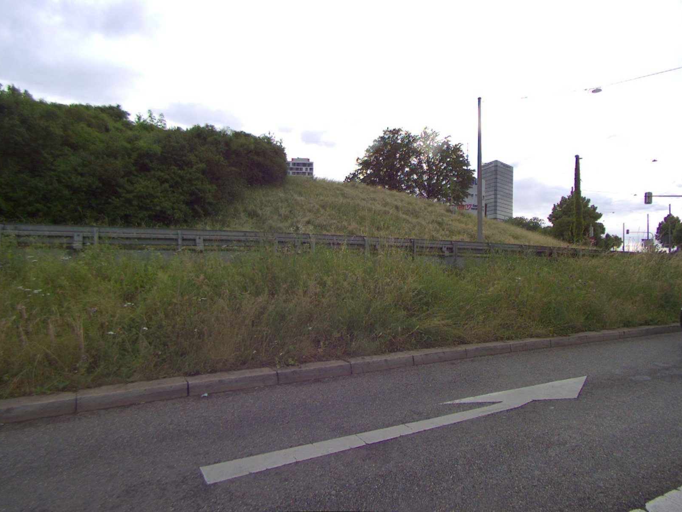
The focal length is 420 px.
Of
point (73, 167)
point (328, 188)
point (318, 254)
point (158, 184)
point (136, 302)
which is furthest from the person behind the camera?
point (328, 188)

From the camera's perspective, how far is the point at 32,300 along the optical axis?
5.22 meters

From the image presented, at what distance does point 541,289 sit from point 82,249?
839 centimetres

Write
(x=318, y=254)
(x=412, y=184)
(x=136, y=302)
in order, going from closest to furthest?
(x=136, y=302)
(x=318, y=254)
(x=412, y=184)

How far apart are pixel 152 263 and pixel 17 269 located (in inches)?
70.3

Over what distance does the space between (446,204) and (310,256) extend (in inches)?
1523

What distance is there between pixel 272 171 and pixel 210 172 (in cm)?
858

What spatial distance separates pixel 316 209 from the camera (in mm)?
29362

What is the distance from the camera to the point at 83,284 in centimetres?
580

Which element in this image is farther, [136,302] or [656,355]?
[656,355]

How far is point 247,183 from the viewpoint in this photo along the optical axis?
106ft

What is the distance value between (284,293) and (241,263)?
83cm

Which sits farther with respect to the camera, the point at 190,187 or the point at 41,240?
the point at 190,187

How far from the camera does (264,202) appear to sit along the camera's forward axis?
28.4 m

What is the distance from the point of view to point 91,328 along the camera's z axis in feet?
16.2

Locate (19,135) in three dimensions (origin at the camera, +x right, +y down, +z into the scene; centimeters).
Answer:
(-1434, -517, 1849)

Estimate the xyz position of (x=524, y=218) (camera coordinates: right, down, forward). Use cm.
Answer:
(3071, -607, 7083)

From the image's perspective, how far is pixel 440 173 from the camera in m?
53.1

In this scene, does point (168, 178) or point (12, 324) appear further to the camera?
point (168, 178)

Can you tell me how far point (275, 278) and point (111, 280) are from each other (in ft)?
7.96

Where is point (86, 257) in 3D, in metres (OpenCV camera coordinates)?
(-3.94, 0.03, 6.41)

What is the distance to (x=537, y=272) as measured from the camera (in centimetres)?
936

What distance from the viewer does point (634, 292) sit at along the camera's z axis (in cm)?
967
